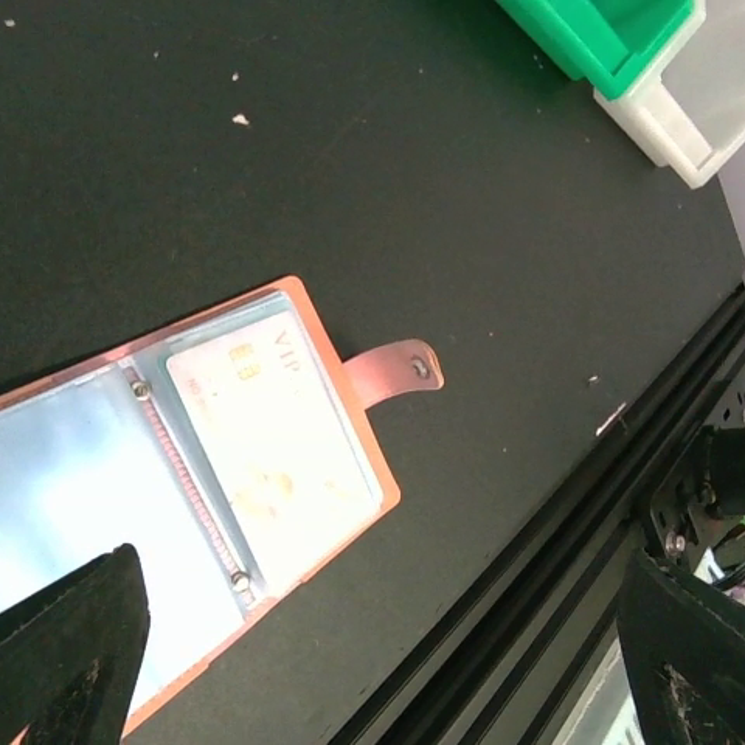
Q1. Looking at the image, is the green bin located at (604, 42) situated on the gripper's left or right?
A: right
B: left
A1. A: right

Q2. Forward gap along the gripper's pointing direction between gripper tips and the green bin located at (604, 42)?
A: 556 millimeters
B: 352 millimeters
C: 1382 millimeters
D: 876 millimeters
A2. B: 352 millimeters

